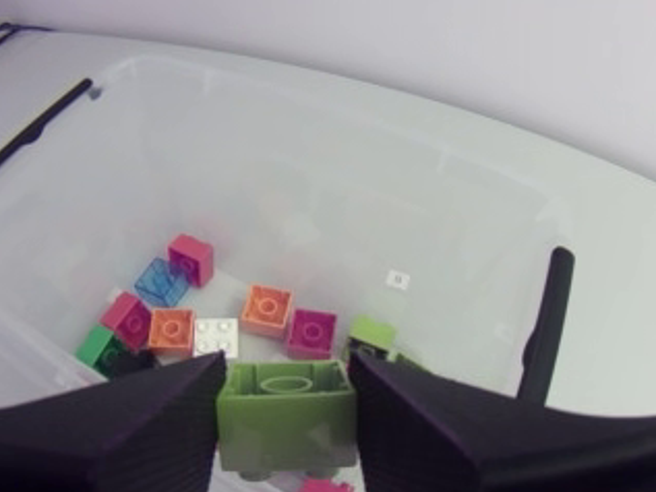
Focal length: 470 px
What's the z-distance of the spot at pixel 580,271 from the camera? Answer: That's 40.3 cm.
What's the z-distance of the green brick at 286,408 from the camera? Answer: That's 9.5 cm.
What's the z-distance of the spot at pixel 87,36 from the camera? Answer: That's 64.2 cm.
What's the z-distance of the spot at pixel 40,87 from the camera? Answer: That's 55.0 cm.
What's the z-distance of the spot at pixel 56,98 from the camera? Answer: That's 53.5 cm.
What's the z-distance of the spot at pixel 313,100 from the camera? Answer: That's 24.4 cm.
